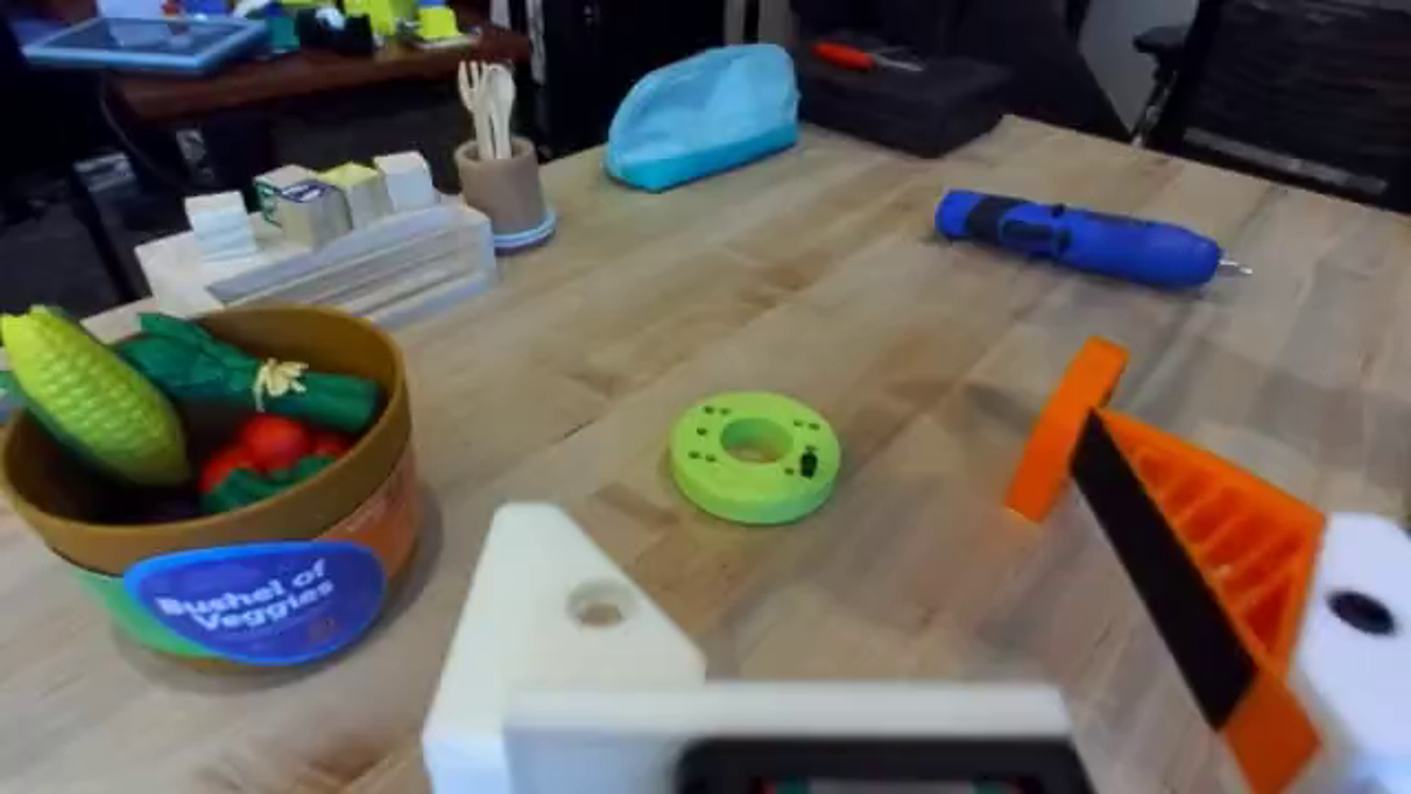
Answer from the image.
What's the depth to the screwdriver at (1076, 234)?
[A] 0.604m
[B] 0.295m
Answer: A
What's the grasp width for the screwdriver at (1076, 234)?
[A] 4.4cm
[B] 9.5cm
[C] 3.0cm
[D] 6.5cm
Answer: A
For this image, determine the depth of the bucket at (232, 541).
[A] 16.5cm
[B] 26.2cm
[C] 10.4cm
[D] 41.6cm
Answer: B
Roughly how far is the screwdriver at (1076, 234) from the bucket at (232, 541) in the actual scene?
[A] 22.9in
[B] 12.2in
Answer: A
